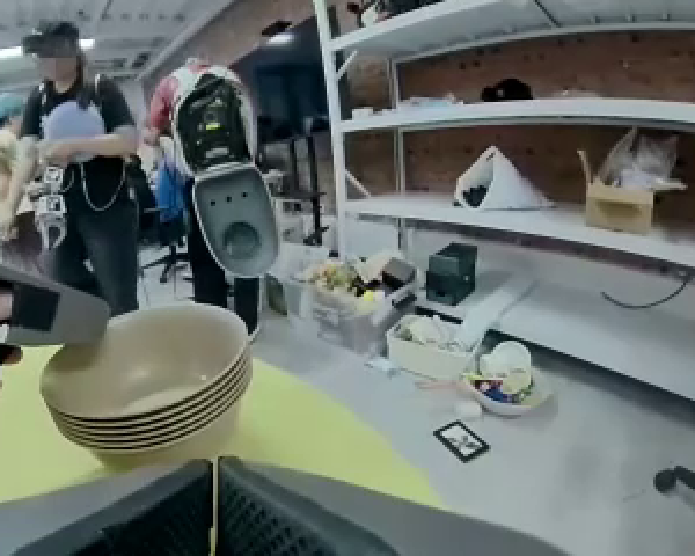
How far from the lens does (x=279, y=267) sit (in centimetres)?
196.6

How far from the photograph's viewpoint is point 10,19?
6.826 feet

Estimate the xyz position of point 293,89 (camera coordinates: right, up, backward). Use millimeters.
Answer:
(-310, 1318, -2302)

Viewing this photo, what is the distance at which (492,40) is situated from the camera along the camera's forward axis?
1819mm

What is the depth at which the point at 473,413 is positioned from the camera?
1.317 m

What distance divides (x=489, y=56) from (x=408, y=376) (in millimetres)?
1776

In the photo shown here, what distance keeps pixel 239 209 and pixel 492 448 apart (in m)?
1.286

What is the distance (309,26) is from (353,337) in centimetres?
191.7

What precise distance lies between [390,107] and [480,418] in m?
1.954

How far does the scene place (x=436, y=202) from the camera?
191.1 centimetres

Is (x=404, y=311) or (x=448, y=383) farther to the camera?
(x=404, y=311)

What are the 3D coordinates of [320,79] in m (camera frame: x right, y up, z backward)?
(-0.105, 1.261, -2.130)

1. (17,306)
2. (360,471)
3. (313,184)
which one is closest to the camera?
(17,306)

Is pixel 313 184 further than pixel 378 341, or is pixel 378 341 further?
pixel 313 184

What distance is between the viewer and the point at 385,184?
2.564 m

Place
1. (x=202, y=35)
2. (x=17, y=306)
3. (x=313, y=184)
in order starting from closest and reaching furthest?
(x=17, y=306) < (x=313, y=184) < (x=202, y=35)

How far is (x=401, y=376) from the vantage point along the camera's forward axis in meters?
1.553

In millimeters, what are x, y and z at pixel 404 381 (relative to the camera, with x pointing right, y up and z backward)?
(251, -430, -1524)

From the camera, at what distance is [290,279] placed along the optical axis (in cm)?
185.8

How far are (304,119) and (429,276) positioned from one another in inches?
54.51

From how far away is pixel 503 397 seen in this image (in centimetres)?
131.8

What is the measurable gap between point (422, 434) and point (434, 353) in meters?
0.357

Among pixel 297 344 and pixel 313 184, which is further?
pixel 313 184
